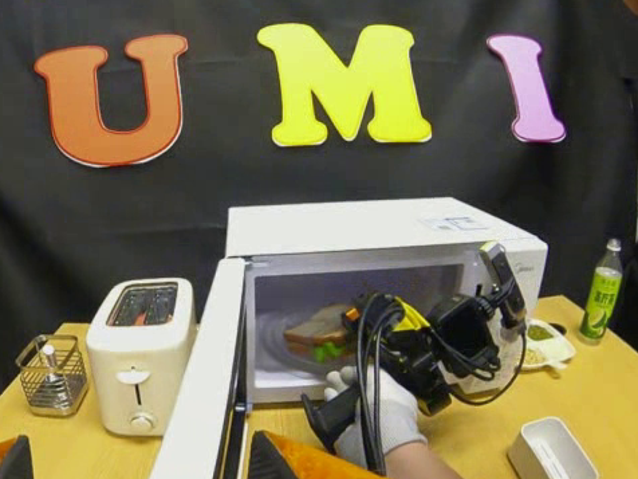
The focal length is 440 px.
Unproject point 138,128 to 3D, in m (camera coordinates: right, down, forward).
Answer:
(-0.319, -0.241, 0.719)

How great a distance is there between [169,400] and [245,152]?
534 millimetres

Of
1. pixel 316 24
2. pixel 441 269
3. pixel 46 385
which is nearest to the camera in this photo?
pixel 46 385

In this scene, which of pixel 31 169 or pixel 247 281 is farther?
pixel 31 169

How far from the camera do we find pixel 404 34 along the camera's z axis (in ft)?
2.692

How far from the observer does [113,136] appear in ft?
2.317

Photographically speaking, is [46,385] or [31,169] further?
[31,169]

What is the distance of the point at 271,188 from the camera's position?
2.679 feet

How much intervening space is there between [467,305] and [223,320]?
236 millimetres

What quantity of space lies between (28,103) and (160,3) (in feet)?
1.135

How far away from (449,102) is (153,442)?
887 millimetres

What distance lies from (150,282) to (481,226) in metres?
0.469

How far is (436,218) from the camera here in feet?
1.976

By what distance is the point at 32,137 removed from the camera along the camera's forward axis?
0.649 m

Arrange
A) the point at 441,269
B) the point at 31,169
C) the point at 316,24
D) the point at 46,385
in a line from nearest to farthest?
the point at 46,385, the point at 441,269, the point at 31,169, the point at 316,24

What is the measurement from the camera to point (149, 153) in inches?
28.91

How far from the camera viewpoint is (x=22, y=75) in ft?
2.024

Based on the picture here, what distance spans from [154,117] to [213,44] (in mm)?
201

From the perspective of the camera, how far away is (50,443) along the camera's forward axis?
388 millimetres

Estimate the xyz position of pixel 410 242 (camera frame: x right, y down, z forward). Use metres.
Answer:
(0.108, 0.002, 0.490)

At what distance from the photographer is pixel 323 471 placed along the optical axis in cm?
11.8

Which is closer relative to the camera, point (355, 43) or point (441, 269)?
point (441, 269)

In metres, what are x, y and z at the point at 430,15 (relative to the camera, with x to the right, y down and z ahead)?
(0.306, -0.547, 0.825)
